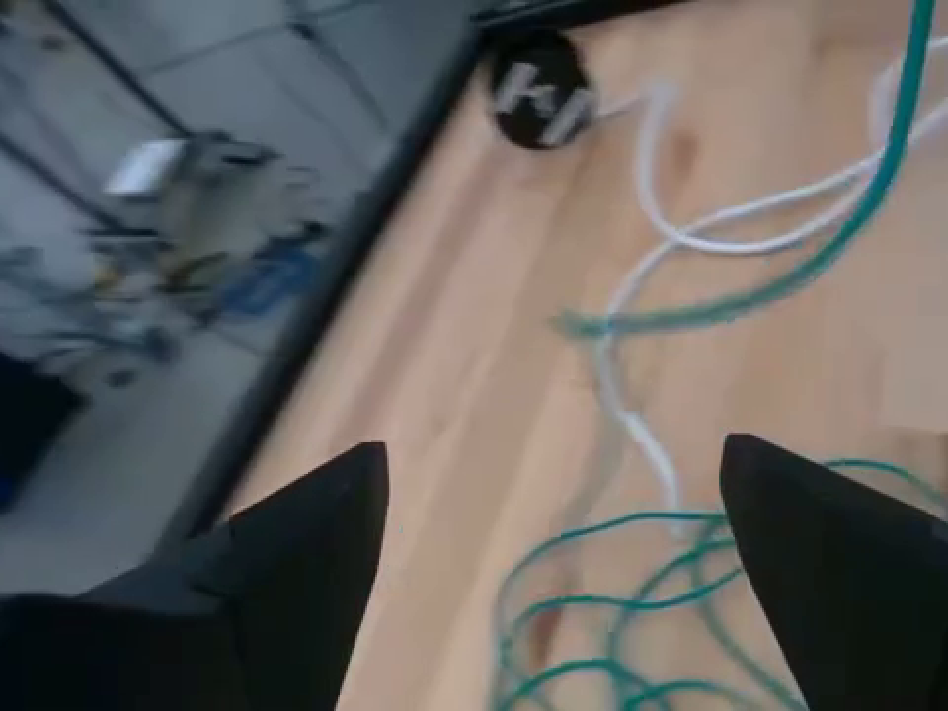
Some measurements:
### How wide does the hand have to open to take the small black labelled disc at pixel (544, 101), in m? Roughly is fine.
0.06 m

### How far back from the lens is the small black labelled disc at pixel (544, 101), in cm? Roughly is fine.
40 cm

